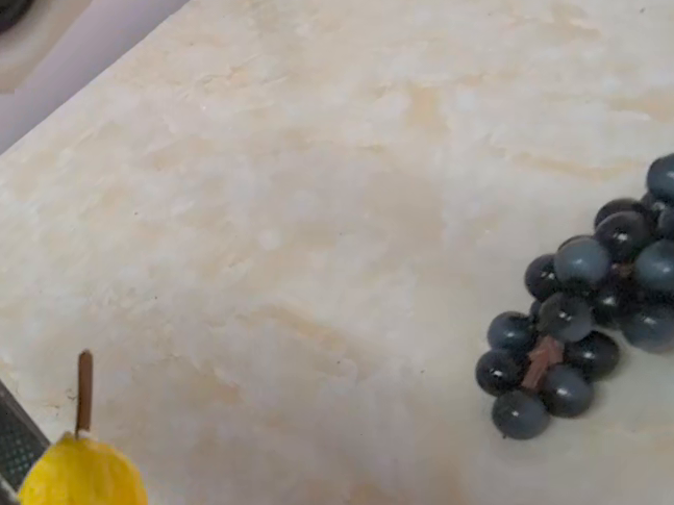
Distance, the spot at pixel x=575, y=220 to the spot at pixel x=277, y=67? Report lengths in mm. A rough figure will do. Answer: 262 mm
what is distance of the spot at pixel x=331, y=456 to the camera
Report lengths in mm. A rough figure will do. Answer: 303 mm
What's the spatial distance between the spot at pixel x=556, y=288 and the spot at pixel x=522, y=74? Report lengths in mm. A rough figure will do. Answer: 200 mm
